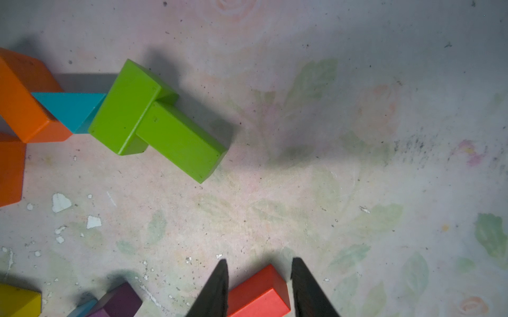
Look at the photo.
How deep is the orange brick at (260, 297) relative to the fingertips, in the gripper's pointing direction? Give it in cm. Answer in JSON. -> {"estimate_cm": 2.8}
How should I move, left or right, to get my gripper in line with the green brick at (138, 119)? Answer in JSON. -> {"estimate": "left"}
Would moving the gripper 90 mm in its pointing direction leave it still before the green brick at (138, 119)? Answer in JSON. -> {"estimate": false}
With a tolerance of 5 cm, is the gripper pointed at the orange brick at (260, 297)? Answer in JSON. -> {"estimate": false}
